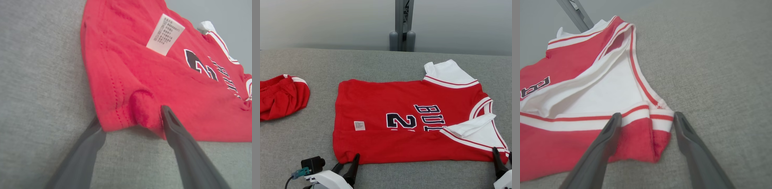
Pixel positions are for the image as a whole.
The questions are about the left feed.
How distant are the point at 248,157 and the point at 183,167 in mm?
197

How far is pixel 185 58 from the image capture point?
0.167 metres

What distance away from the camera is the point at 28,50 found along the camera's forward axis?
0.281 ft

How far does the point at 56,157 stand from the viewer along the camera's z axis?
0.245ft

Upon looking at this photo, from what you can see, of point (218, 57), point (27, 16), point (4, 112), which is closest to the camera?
point (4, 112)

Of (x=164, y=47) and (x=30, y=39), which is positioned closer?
(x=30, y=39)

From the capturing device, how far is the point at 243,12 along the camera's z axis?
510 mm

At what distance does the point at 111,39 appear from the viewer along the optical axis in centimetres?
10.7

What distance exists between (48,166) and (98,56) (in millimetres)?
71

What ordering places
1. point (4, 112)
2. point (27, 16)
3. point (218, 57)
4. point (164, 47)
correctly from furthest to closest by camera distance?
point (218, 57) → point (164, 47) → point (27, 16) → point (4, 112)

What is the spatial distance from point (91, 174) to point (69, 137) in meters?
0.024

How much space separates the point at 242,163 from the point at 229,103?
8.4cm

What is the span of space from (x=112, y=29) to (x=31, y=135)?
98mm

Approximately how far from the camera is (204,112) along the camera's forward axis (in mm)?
136

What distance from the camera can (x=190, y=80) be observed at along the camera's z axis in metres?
0.141

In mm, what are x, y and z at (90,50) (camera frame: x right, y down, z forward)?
(-25, -31, 94)

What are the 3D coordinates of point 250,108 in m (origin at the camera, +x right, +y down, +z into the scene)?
(0.217, 0.024, 0.205)

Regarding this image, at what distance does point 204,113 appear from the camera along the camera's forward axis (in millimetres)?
135

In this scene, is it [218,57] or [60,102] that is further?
[218,57]

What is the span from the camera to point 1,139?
0.218 feet

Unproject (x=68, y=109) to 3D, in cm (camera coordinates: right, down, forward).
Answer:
(-3.6, 0.9, 8.5)

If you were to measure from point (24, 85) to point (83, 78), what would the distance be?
0.110ft

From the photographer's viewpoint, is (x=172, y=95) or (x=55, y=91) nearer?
(x=55, y=91)
